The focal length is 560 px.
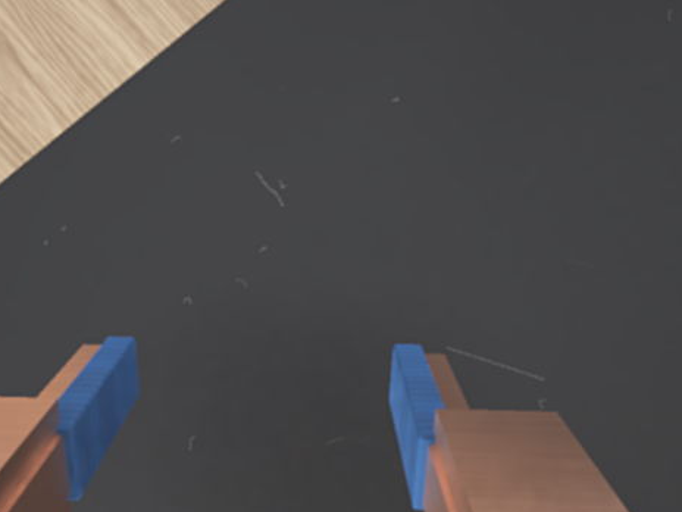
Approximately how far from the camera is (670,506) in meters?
0.16

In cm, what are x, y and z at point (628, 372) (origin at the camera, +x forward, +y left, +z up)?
(16.7, -8.3, -3.4)

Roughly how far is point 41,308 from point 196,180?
6.2 centimetres

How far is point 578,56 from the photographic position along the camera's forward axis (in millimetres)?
184

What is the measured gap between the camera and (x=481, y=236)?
0.17 m

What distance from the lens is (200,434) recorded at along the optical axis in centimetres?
16.4

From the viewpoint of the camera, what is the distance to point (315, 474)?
0.16 meters

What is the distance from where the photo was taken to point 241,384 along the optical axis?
16.6 cm

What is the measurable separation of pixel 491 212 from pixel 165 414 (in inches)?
4.56

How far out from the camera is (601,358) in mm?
168

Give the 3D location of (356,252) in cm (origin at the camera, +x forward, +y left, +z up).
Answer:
(17.3, -0.5, 0.1)

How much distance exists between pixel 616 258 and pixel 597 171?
0.03 metres

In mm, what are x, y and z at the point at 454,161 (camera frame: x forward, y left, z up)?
(178, -36, 30)

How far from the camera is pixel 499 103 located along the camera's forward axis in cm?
18.1

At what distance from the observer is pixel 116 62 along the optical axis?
1094mm
